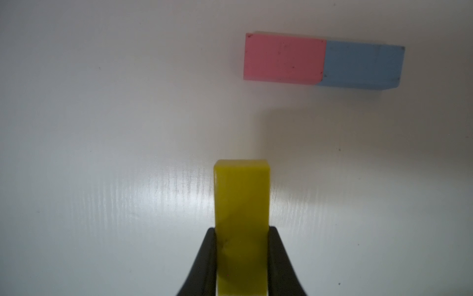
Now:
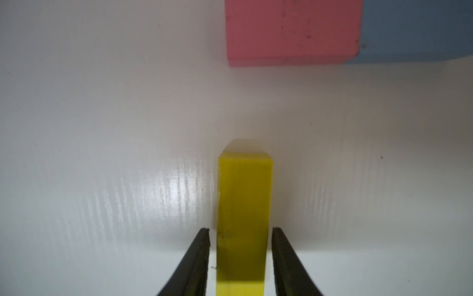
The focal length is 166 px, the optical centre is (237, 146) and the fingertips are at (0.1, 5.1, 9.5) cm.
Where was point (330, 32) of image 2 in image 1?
[306, 66]
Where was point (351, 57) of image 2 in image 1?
[318, 81]
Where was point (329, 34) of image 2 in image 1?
[305, 67]
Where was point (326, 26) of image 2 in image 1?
[304, 62]
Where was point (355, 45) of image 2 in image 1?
[320, 74]
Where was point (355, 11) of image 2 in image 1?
[321, 55]
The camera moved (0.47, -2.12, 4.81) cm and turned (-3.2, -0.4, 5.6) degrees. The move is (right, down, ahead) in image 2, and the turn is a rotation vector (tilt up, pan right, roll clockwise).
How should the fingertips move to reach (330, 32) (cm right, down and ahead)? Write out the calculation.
Same point in image 1: (306, 66)
Lens distortion: small
Corrected for the turn = (306, 66) rotated by (3.2, 0.4, -5.6) degrees = (301, 47)
Parallax in x = 301 - 330 = -29 px
Pixels from centre = 301 - 237 = 64 px
Depth = (focal length * move right - pixels from centre * move ahead) / parallax = (166 * 0.47 - 64 * 4.81) / (-29) = (78.02 - 307.84) / (-29) = -229.82 / (-29) = 7.9 cm
Right of the camera: about 4.4 cm
Down from the camera: about -5.1 cm
From the fingertips = (right, down, depth) - fingertips = (4.4, -5.1, 7.9) - (0.1, 5.1, 9.5) = (4.3, -10.2, -1.6) cm
Between the fingers? no
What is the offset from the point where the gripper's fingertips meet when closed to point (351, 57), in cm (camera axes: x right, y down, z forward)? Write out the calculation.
Same point in image 1: (318, 81)
Lens distortion: small
Corrected for the turn = (318, 81) rotated by (3.2, 0.4, -5.6) degrees = (314, 62)
Parallax in x = 314 - 351 = -37 px
Pixels from centre = 314 - 237 = 77 px
Depth = (focal length * move right - pixels from centre * move ahead) / parallax = (166 * 0.47 - 77 * 4.81) / (-37) = (78.02 - 370.37) / (-37) = -292.35 / (-37) = 7.9 cm
Right of the camera: about 5.4 cm
Down from the camera: about -4.0 cm
From the fingertips = (right, down, depth) - fingertips = (5.4, -4.0, 7.9) - (0.1, 5.1, 9.5) = (5.3, -9.1, -1.6) cm
Between the fingers? no
